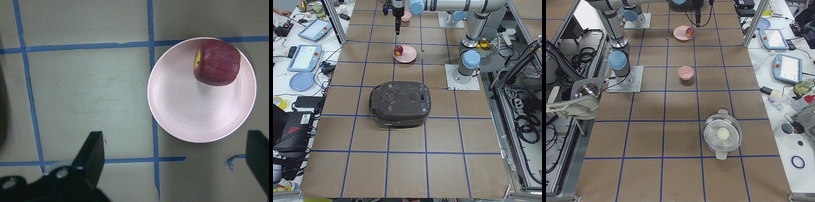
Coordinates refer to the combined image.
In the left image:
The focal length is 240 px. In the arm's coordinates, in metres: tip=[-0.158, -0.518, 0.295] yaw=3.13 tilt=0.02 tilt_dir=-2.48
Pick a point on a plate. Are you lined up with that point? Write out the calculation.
Plate: at (194, 115)
Where the gripper would land: (165, 69)
Error right in the picture ≈ 0.055 m
Error up in the picture ≈ -0.092 m
Picture right, in the arm's axes = (cos(yaw), sin(yaw)) = (cos(3.13), sin(3.13)) = (-1.000, 0.012)
Picture up, in the arm's axes = (-sin(yaw), cos(yaw)) = (-0.012, -1.000)
Move = error right × picture right + error up × picture up = 0.055 × (-1.000, 0.012) + (-0.092) × (-0.012, -1.000) = (-0.054, 0.093) m
New position = tip + move = (-0.158, -0.518) + (-0.054, 0.093) = (-0.212, -0.425) m
Distance to move = √((-0.054)² + 0.093²) = 0.108 m
Lined up (within 0.02 m)? 0.108 ≥ 0.02, so no
